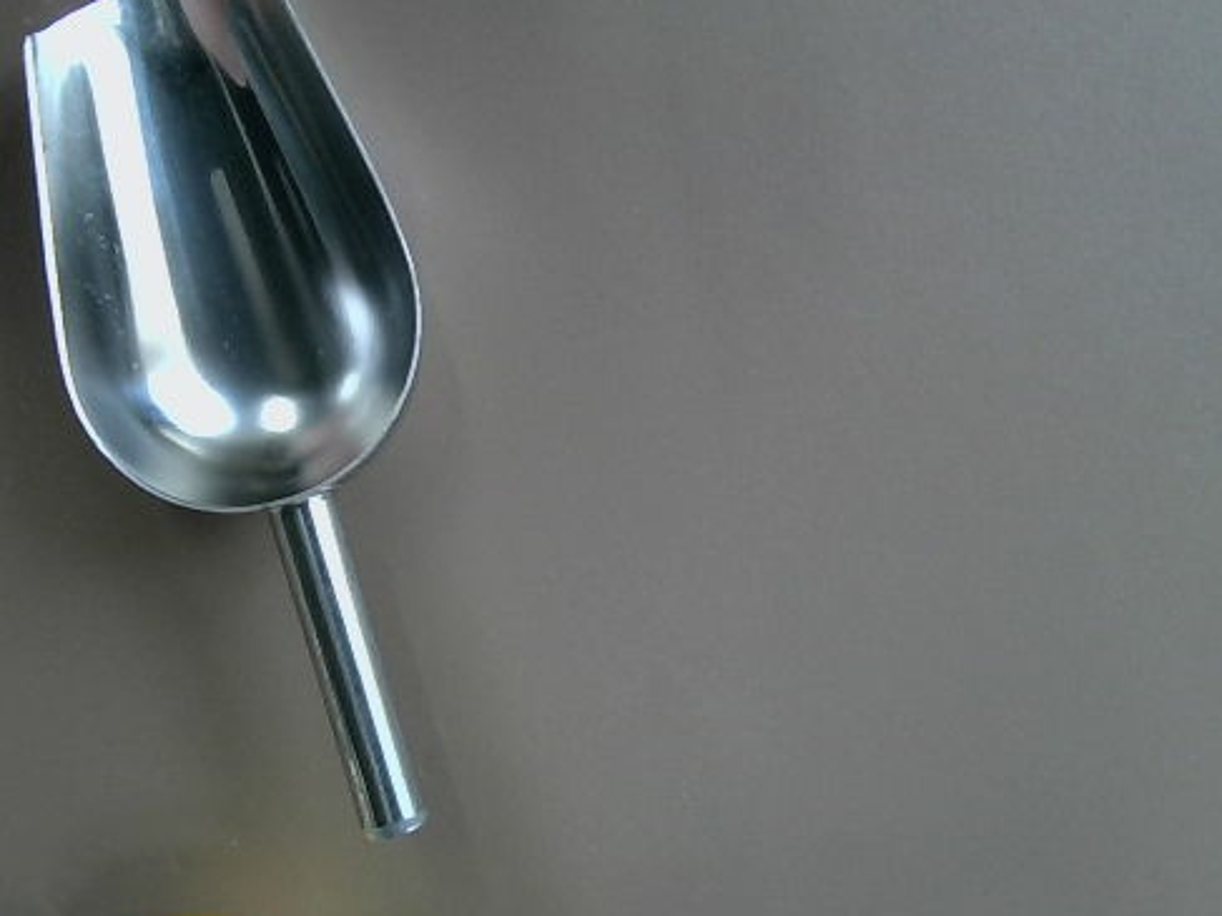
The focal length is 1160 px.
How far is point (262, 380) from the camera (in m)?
0.33
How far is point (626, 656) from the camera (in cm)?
36.1
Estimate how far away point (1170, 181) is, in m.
0.32
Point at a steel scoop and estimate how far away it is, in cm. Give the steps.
Pixel: (234, 274)
Edge pixels: (87, 436), (412, 384)
Apparent span = √((412 - 87)² + (436 - 384)²) = 329 px
Real span ≈ 8.7 cm
Distance from the camera = focal length × real span / apparent span = 1160 × 8.7 / 329 = 30.7 cm
